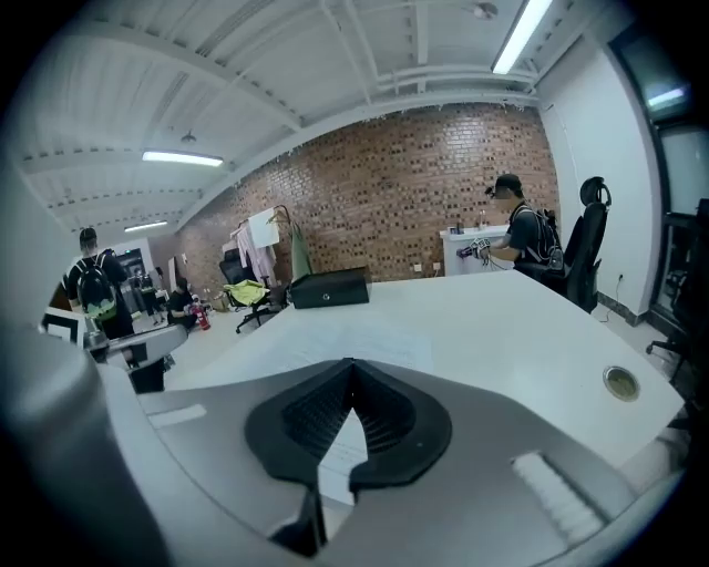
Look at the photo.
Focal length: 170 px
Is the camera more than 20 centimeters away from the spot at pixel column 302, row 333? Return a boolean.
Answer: true
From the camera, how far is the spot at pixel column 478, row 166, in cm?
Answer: 153.1 centimeters
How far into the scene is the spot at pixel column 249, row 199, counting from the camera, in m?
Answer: 2.613 meters
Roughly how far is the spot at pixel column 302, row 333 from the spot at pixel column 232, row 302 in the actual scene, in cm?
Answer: 221.3 centimeters
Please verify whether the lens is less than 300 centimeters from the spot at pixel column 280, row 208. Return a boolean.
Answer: true
